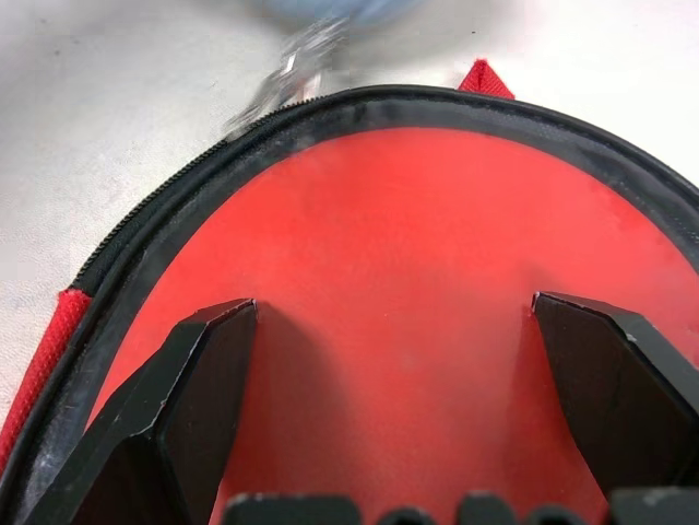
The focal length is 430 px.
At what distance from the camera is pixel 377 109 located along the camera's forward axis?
0.428ft

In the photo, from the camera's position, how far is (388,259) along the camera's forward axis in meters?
0.110

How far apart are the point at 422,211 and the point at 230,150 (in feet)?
0.179

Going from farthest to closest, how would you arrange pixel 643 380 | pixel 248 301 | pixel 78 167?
pixel 78 167
pixel 248 301
pixel 643 380

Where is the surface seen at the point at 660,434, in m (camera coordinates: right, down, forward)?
(0.046, 0.025, 0.063)

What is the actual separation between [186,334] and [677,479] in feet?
0.253

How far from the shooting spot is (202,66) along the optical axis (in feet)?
0.518

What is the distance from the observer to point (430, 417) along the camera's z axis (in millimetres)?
94

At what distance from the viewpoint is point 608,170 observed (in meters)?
0.125

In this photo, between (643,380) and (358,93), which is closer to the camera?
(643,380)

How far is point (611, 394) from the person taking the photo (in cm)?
7.3

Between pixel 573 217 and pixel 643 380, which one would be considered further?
pixel 573 217

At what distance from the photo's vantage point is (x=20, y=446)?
0.082 meters

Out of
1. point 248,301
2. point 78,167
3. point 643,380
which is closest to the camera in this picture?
point 643,380

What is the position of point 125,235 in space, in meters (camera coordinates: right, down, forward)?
(-0.053, -0.007, 0.104)

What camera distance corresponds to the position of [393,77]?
6.08 inches

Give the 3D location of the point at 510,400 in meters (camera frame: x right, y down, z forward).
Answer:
(0.037, 0.030, 0.095)

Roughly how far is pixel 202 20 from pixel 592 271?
16.5 cm

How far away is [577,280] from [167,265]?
102 millimetres

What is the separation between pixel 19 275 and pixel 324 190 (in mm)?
91

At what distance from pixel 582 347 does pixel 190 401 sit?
0.071m

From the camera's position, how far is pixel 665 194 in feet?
0.400

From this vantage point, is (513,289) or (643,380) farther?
(513,289)
